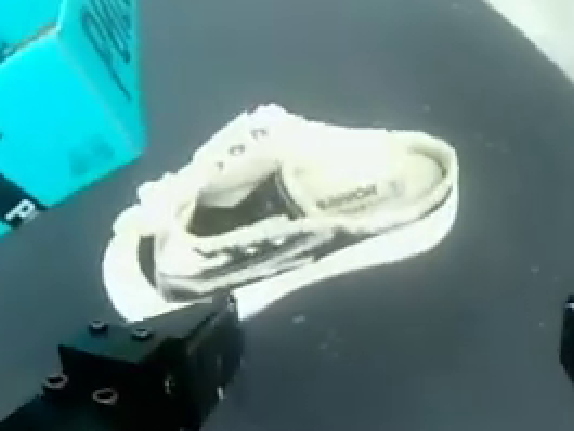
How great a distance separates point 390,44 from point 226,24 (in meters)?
0.206

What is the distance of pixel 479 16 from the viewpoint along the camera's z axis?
403 mm

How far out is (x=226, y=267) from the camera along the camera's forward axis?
263 mm

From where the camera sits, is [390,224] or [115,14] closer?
[390,224]

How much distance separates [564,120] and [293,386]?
0.964ft

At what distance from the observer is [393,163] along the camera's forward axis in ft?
0.993

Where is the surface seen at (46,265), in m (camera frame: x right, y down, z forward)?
(-0.236, 0.055, 0.400)

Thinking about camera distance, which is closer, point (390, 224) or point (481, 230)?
point (390, 224)

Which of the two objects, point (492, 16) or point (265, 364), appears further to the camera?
point (492, 16)

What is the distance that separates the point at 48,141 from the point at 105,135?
0.056 metres

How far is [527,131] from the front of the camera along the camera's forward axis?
324mm

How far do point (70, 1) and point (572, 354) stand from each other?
0.423m

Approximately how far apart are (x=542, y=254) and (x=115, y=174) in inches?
14.96

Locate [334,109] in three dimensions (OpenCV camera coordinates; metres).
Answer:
(0.041, -0.092, 0.391)

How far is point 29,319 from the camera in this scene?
1.234 ft

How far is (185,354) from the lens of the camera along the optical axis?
0.290 ft

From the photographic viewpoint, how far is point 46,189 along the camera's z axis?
41.5cm

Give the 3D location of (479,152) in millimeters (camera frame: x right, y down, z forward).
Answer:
(148, -47, 328)

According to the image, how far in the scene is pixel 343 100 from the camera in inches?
15.46

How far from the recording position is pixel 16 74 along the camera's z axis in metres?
0.312

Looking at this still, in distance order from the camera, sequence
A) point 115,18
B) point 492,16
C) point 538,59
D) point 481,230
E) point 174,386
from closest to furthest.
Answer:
point 174,386, point 481,230, point 538,59, point 492,16, point 115,18

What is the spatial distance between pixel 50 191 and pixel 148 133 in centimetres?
12.0

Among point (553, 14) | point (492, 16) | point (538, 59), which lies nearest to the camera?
point (538, 59)
